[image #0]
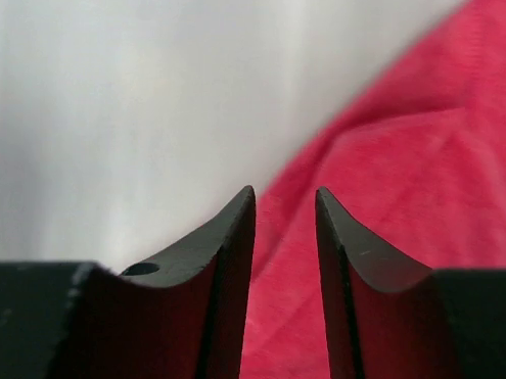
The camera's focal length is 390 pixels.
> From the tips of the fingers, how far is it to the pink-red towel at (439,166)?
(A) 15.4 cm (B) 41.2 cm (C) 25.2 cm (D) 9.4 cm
(A)
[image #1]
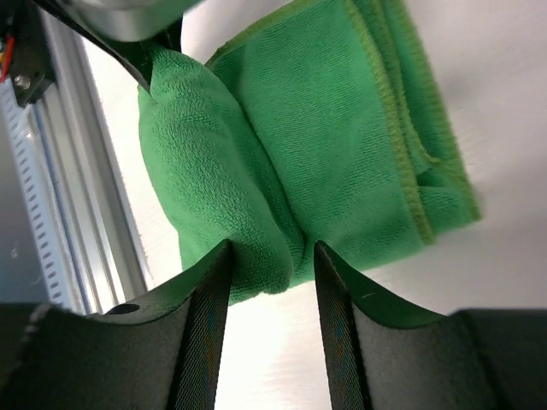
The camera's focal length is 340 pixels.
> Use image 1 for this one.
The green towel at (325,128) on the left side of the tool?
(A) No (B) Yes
(A)
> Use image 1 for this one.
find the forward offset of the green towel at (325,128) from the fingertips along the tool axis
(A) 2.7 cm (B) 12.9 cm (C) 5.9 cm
(C)
